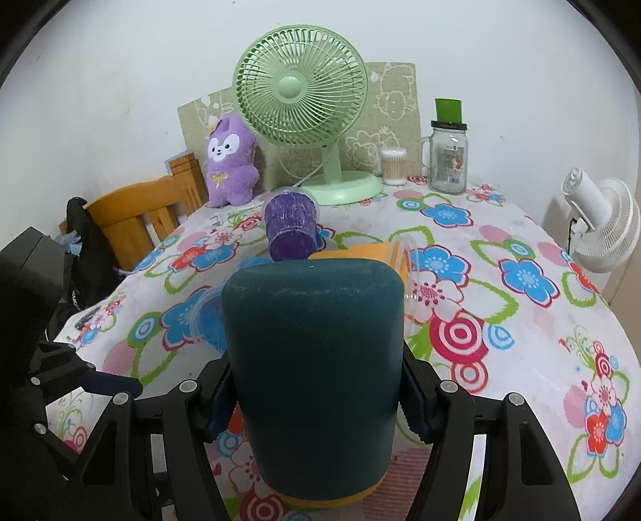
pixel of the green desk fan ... column 299, row 96
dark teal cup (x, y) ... column 315, row 361
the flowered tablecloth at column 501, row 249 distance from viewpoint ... 10.1 inches
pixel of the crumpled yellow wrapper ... not in the image
